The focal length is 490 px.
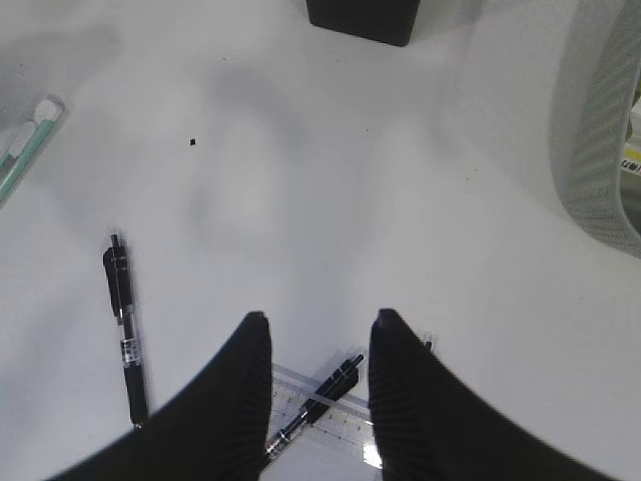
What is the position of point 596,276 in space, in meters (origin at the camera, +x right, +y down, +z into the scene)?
(0.185, 0.037, 0.334)

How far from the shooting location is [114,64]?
370 millimetres

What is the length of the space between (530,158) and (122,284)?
299 millimetres

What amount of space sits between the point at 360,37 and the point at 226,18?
0.328ft

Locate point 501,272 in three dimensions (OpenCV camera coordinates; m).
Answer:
(0.123, 0.035, 0.339)

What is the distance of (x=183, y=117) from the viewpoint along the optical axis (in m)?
0.364

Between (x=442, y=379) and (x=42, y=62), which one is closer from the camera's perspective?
(x=442, y=379)

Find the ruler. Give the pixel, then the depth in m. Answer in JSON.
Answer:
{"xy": [321, 413], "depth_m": 0.334}

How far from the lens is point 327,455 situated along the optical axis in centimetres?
34.1

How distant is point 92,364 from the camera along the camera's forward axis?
14.09 inches

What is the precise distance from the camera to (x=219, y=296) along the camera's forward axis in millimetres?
353

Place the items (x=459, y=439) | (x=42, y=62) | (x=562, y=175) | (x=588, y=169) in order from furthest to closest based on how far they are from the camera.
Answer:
(x=42, y=62), (x=562, y=175), (x=588, y=169), (x=459, y=439)

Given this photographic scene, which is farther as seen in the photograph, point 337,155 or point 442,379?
point 337,155

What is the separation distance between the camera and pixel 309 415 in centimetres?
33.4

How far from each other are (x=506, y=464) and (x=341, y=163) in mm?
300

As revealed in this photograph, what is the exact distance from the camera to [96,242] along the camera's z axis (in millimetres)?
363

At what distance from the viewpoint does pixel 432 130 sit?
13.76 inches

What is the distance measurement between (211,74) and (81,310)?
197 millimetres
